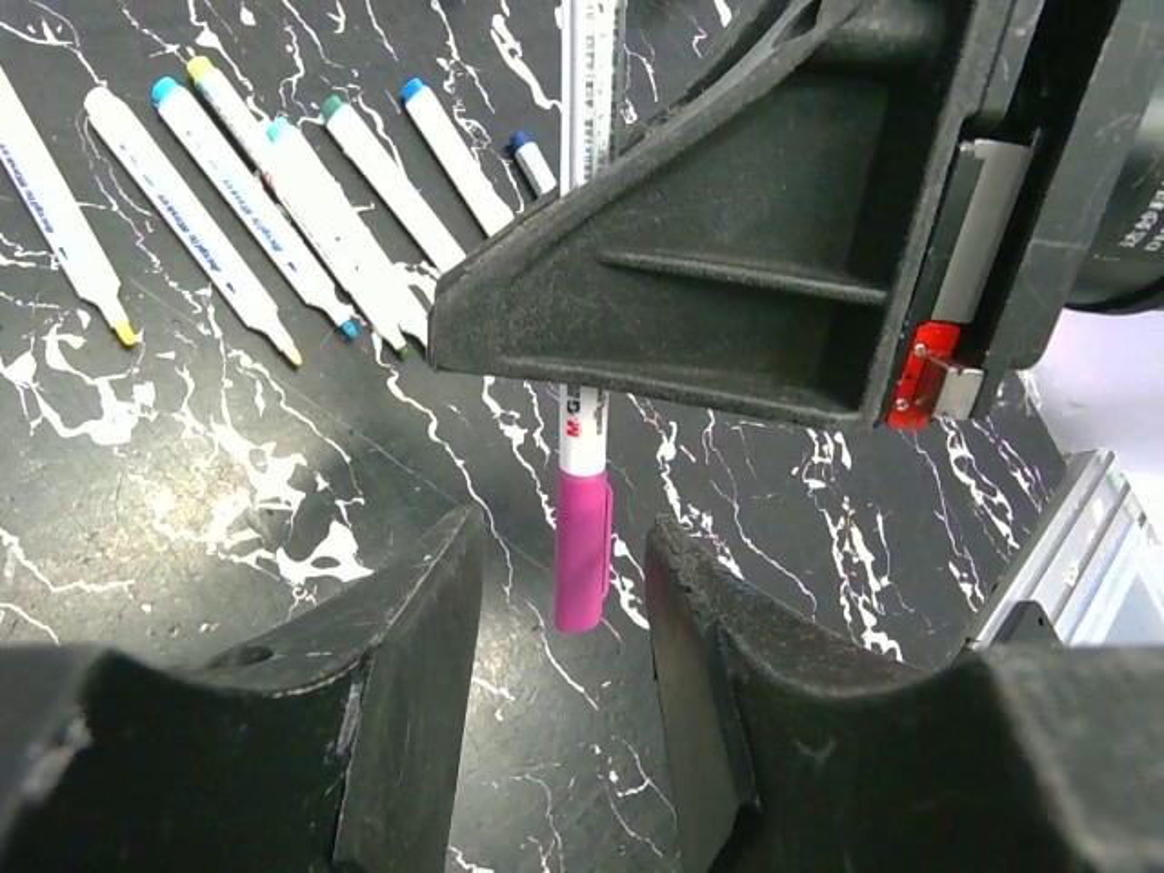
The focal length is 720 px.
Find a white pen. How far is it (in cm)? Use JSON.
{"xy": [115, 122], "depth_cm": 24.1}
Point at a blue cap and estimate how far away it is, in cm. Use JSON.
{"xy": [168, 86], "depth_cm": 25.3}
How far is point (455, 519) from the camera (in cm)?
14.0
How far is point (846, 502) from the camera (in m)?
0.40
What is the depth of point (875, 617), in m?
0.39
